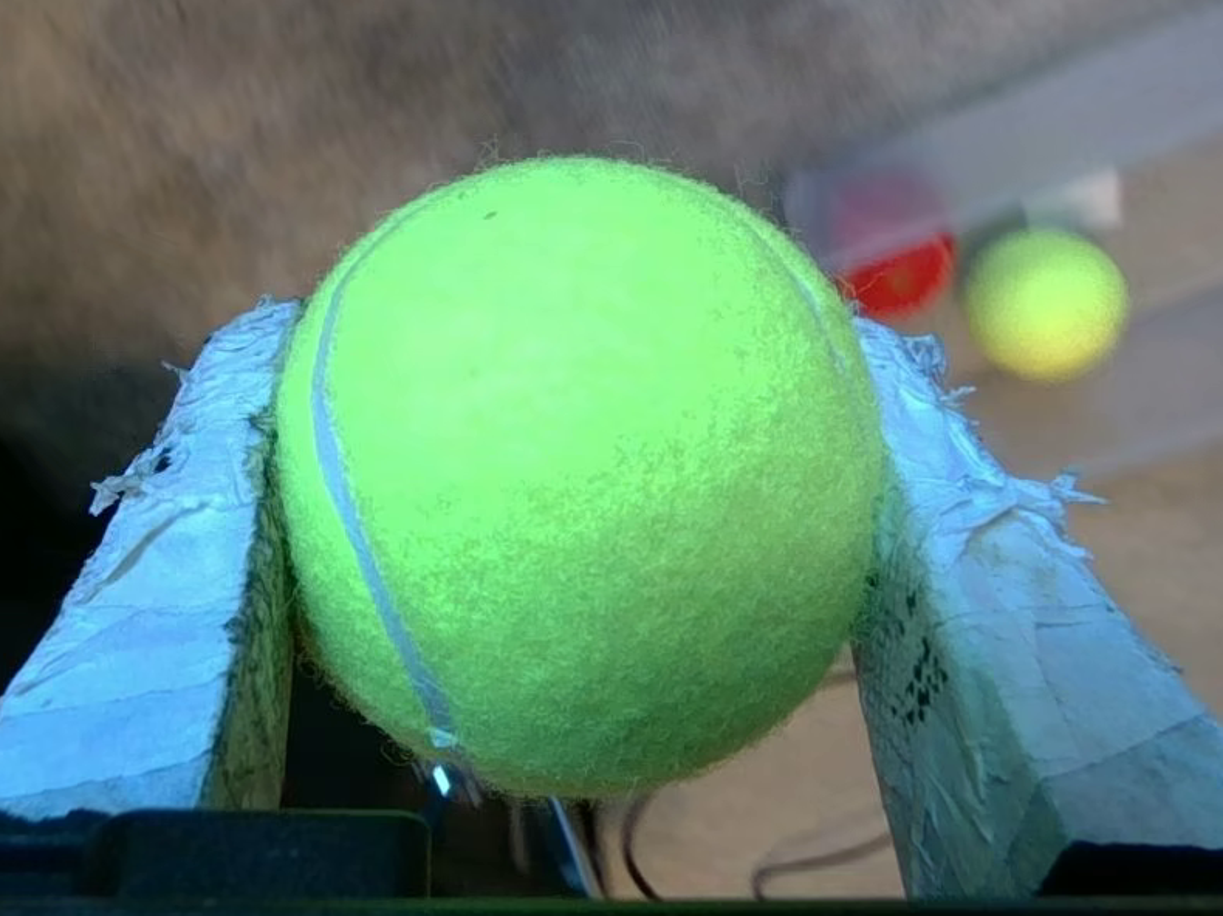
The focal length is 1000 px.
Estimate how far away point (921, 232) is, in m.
0.377
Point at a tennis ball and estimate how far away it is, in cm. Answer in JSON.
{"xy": [1041, 287], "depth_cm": 42.5}
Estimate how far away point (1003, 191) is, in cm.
37.5
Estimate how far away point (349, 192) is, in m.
0.443
